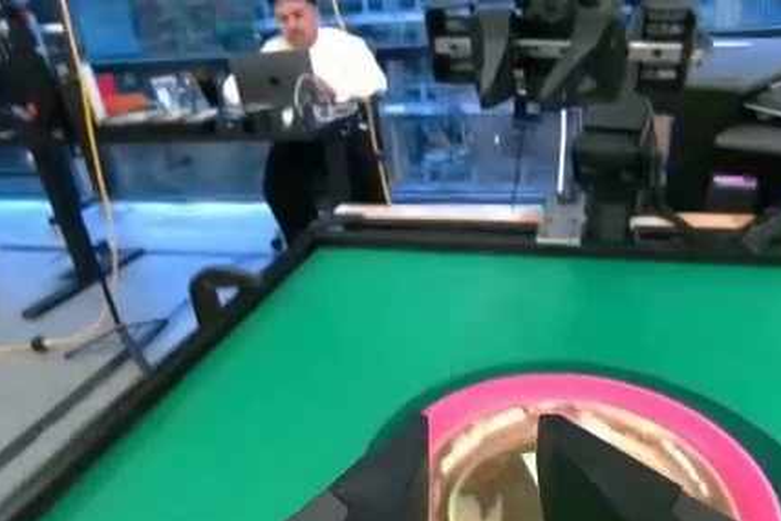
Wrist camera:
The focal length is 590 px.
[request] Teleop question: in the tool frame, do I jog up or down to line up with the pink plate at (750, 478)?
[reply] down
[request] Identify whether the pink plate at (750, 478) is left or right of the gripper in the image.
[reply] right
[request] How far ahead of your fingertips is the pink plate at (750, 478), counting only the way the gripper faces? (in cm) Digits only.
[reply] 16.4
